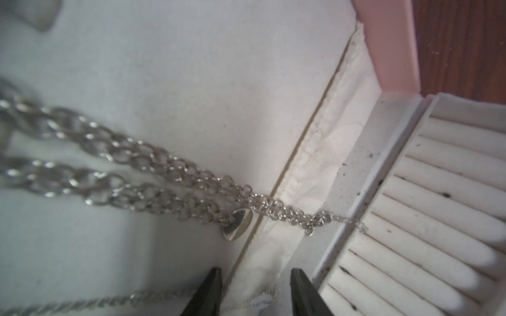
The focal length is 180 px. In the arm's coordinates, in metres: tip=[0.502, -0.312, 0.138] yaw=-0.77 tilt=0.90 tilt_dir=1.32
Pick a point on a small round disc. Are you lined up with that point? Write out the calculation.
Small round disc: at (237, 224)
Going straight down, the gripper lands at: (281, 256)
Error right in the picture ~ -0.002 m
Error up in the picture ~ 0.021 m
Picture right, in the arm's axes = (cos(yaw), sin(yaw)) = (cos(-0.77), sin(-0.77)) = (0.718, -0.696)
Picture up, in the arm's axes = (-sin(yaw), cos(yaw)) = (0.696, 0.718)
Move = error right * picture right + error up * picture up = -0.002 * (0.718, -0.696) + 0.021 * (0.696, 0.718) = (0.013, 0.016) m
New position = tip + move = (0.502, -0.312) + (0.013, 0.016) = (0.515, -0.296) m
Length of the move = sqrt(0.013**2 + 0.016**2) = 0.021 m
Lined up (within 0.02 m)? 0.021 >= 0.02, so no
